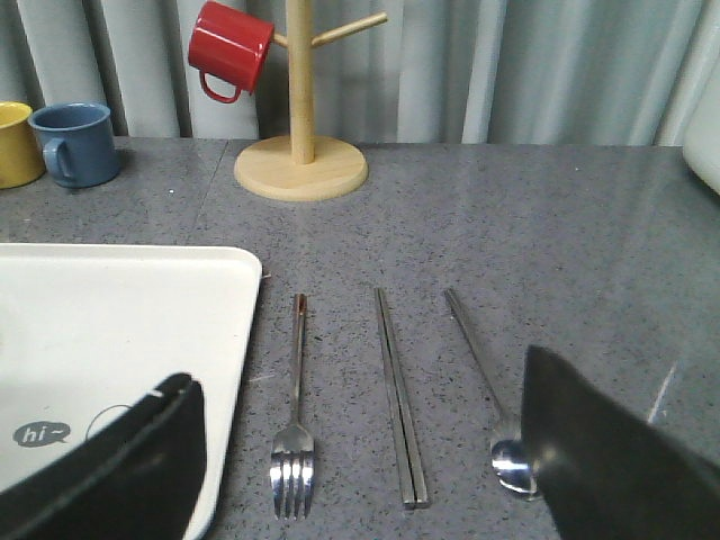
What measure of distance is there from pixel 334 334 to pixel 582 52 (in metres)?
0.472

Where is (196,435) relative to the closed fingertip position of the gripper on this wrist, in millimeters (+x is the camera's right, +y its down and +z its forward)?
(-35, 3, -7)

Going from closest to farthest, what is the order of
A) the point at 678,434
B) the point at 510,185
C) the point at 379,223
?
1. the point at 678,434
2. the point at 379,223
3. the point at 510,185

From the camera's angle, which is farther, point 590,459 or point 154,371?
point 154,371

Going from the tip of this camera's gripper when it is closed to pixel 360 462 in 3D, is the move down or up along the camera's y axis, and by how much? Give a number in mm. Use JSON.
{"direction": "down", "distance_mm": 88}

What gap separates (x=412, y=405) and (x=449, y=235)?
0.209 meters

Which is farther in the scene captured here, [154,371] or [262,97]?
[262,97]

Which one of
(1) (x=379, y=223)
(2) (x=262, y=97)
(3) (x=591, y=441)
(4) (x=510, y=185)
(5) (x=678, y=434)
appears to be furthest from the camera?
(2) (x=262, y=97)

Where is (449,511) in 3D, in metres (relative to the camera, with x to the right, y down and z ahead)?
(0.050, 0.137, 0.302)

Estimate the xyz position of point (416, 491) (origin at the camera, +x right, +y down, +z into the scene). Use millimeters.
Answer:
(33, 130, 309)

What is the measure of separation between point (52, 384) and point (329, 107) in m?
0.452

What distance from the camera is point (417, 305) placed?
17.33 inches

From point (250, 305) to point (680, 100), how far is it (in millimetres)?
586

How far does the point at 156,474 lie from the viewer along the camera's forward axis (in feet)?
0.302

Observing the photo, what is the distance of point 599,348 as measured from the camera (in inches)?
16.05

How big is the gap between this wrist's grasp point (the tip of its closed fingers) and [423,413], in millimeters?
250

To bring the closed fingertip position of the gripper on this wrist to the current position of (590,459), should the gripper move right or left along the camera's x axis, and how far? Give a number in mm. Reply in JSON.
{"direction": "right", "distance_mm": 34}

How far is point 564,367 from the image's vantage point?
0.111 m

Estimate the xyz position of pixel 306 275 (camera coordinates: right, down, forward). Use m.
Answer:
(-0.042, 0.015, 0.466)

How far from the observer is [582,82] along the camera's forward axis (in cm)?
67.8

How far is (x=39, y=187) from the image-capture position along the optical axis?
568 mm

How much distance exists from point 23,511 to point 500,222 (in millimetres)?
519

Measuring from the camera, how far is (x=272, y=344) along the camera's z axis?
39.8cm

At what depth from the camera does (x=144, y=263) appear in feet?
1.528

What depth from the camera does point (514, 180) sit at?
62.3cm

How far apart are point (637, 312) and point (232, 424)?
32.1 centimetres

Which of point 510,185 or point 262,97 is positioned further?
point 262,97
